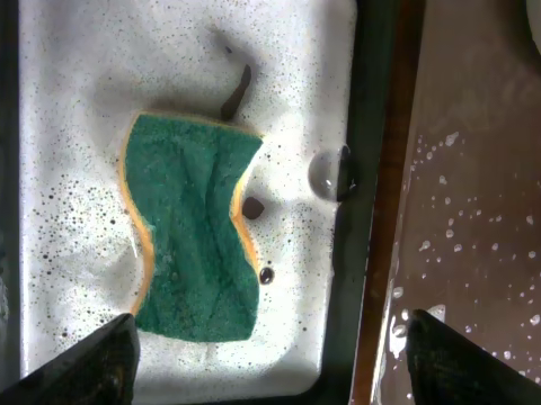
(1) how far behind the green sponge at (189, 225), depth-wise, is pixel (414, 259)? Measure in inches. Digits only.
Solution: 3
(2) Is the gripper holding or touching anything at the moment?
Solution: No, the gripper doesn't appear to be holding anything.
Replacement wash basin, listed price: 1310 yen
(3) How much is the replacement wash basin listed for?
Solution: It is listed at 1310 yen.
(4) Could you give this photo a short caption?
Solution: Cleaning pad among suds
(5) How far does pixel (293, 263) lie from the point of view of this shot? Measure in inches. Digits only.
Solution: 9
(6) Find the distance between pixel (237, 24) and the camera. Measure in inches. Digits only.
Solution: 8
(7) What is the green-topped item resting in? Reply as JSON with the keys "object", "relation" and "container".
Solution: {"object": "green sponge", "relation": "in", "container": "soapy basin"}
